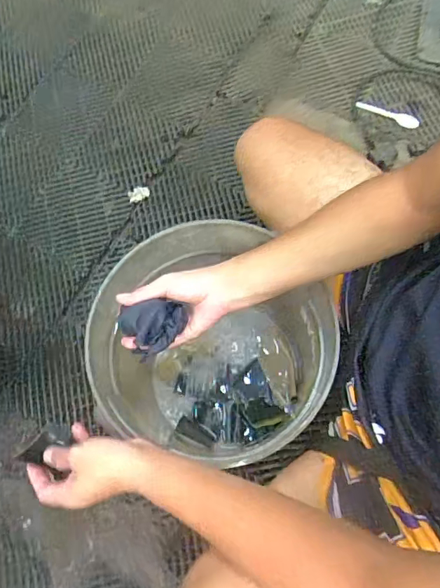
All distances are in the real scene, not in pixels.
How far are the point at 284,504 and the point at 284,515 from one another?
0.047 feet

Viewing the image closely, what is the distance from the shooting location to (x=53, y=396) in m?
0.856

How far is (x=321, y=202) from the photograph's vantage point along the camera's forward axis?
2.004ft

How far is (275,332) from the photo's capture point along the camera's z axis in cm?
83.3

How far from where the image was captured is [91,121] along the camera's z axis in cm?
105.9

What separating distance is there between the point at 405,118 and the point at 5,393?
3.206 feet

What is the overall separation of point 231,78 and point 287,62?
0.135m

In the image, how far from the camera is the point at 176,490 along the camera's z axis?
0.437 metres

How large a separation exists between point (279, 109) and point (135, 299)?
2.226ft

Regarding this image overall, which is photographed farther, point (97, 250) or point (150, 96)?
point (150, 96)

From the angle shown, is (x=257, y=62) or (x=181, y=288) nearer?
(x=181, y=288)

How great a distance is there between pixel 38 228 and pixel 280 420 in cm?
63.5

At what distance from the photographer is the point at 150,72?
3.500 ft

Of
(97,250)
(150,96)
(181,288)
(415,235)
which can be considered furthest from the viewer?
(150,96)

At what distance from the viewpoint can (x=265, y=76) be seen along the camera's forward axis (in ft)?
3.402

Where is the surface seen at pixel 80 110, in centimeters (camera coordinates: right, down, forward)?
(-32.6, -42.7, 107.2)

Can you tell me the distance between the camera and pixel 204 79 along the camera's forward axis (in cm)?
105.3

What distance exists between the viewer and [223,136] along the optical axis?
101.6 centimetres

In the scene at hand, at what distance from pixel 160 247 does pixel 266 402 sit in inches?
13.18

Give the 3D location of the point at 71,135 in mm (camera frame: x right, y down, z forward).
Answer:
(-338, -360, 1047)

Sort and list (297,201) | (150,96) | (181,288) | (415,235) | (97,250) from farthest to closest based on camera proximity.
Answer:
1. (150,96)
2. (97,250)
3. (297,201)
4. (181,288)
5. (415,235)

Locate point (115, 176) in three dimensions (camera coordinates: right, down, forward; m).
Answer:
(-0.228, -0.256, 1.002)

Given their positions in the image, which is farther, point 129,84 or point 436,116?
point 129,84
